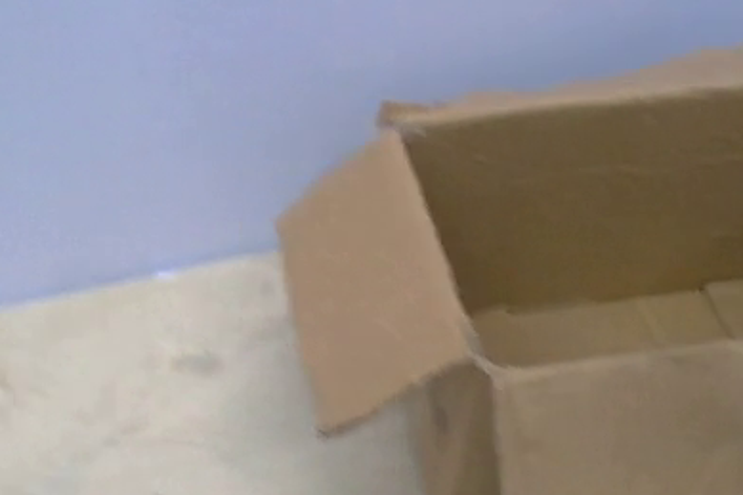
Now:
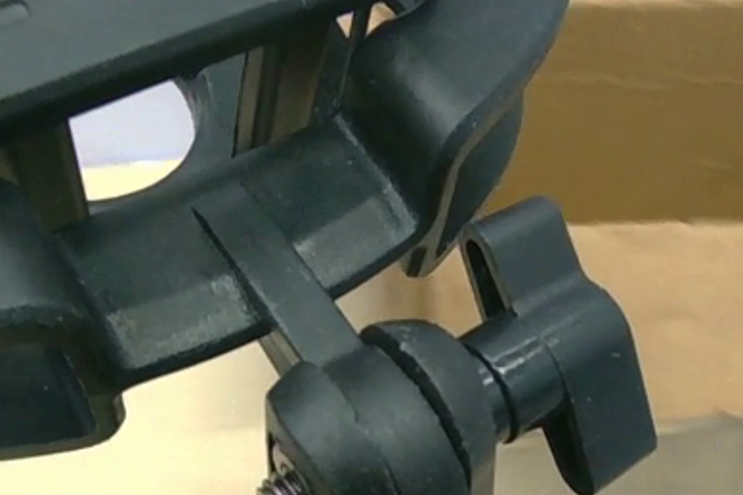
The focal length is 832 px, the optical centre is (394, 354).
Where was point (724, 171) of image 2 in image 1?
[737, 239]
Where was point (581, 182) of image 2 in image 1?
[599, 263]
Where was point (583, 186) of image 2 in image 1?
[602, 267]
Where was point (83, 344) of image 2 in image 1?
moved
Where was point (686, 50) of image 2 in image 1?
[696, 136]
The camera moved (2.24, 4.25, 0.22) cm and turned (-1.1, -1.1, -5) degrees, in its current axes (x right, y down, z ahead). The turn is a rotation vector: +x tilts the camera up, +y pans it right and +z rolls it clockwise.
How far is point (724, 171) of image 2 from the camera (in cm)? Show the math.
In image 1: (737, 239)
Lens distortion: small
Corrected for the turn = (737, 239) rotated by (1.1, 1.1, 5) degrees = (766, 253)
Disparity in y = 253 - 171 = 82 px
Pixels from centre = 253 - 354 = -101 px
Depth = (focal length · move down - pixels from centre · move ahead) / disparity = (832 · 4.25 - (-101) · 0.22) / 82 = (3536 - (-22.22)) / 82 = 3558.22 / 82 = 43.4 cm
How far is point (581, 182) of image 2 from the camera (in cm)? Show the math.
In image 1: (599, 263)
Lens distortion: small
Corrected for the turn = (599, 263) rotated by (1.1, 1.1, 5) degrees = (624, 265)
Disparity in y = 265 - 182 = 83 px
Pixels from centre = 265 - 354 = -89 px
Depth = (focal length · move down - pixels from centre · move ahead) / disparity = (832 · 4.25 - (-89) · 0.22) / 83 = (3536 - (-19.58)) / 83 = 3555.58 / 83 = 42.8 cm
